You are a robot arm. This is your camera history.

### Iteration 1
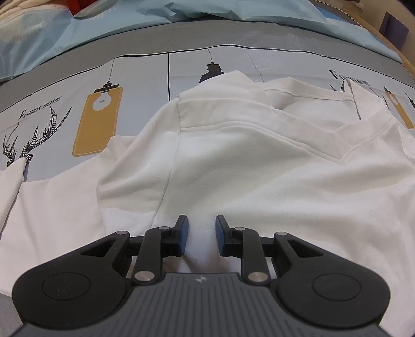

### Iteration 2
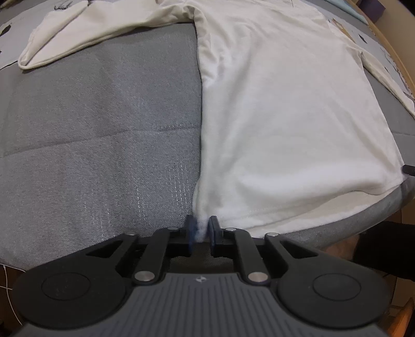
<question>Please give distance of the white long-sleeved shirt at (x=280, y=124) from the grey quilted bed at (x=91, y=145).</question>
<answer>217 mm</answer>
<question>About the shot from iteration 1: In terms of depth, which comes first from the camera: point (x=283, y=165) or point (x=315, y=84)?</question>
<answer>point (x=283, y=165)</answer>
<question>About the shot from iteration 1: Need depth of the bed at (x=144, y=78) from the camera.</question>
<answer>254 mm</answer>
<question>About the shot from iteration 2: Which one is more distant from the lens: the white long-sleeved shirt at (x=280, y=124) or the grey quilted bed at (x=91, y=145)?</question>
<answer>the white long-sleeved shirt</answer>
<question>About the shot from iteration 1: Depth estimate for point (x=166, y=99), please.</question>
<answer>233 mm</answer>
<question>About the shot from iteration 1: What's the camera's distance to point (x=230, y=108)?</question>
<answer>170 mm</answer>
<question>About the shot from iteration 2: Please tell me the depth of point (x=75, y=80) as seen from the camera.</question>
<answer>191 mm</answer>
